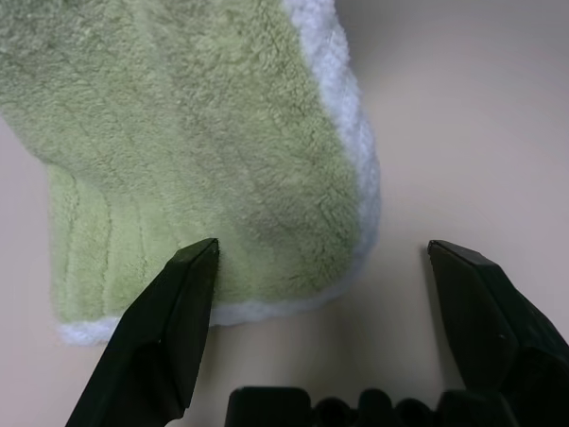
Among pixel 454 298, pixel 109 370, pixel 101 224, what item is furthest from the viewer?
pixel 101 224

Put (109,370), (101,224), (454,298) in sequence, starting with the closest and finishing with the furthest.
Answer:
(109,370), (454,298), (101,224)

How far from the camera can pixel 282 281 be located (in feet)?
0.45

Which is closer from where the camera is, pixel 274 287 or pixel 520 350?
pixel 520 350

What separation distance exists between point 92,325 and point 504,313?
13.7 centimetres

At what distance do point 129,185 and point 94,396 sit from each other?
3.55 inches

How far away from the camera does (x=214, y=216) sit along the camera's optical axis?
134 mm

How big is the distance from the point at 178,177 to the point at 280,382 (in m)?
0.08

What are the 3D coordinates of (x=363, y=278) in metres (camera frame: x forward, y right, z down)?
(0.138, 0.029, 0.024)

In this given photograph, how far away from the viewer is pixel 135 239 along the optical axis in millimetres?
134

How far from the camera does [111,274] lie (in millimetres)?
133

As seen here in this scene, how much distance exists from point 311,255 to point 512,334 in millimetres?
72

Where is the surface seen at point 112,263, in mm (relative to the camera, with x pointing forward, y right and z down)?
(134, -62, 18)

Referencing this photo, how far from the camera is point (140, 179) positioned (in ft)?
0.45

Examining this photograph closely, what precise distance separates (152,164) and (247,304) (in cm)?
6.1

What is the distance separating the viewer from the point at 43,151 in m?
0.14

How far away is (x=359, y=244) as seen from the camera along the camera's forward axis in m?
0.14

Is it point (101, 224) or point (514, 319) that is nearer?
point (514, 319)

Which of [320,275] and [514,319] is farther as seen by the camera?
[320,275]

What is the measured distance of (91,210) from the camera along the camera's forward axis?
14.6 centimetres

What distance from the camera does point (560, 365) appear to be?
0.07 meters

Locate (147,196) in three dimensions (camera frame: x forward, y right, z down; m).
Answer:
(0.136, -0.050, -0.006)
